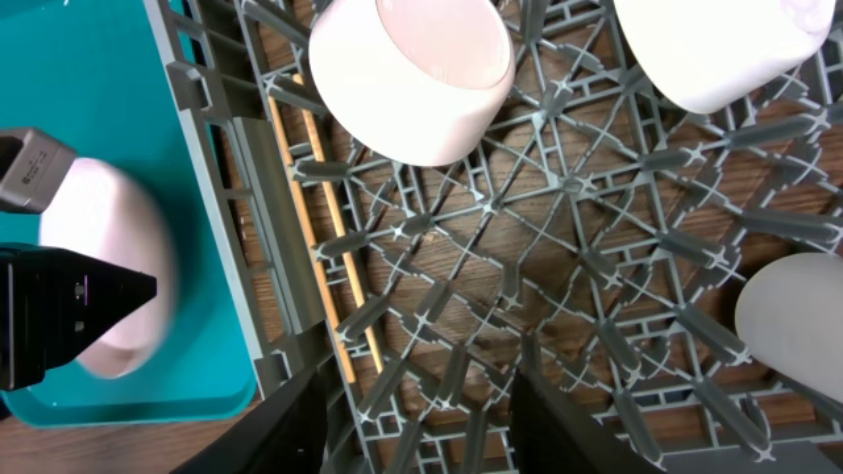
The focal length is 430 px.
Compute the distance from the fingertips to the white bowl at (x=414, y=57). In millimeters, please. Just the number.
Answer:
163
